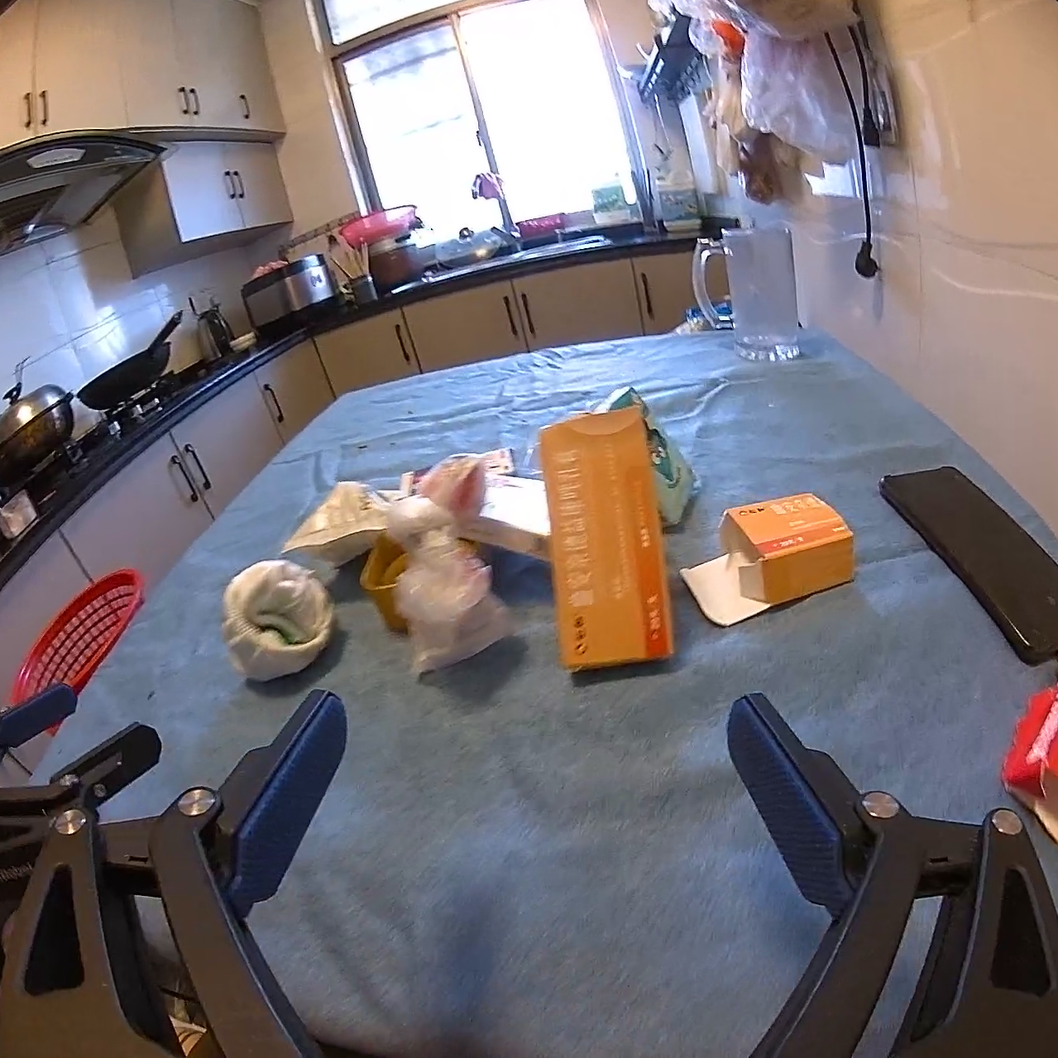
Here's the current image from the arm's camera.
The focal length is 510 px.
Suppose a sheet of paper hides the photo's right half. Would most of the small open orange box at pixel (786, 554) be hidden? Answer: yes
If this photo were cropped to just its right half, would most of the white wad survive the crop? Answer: no
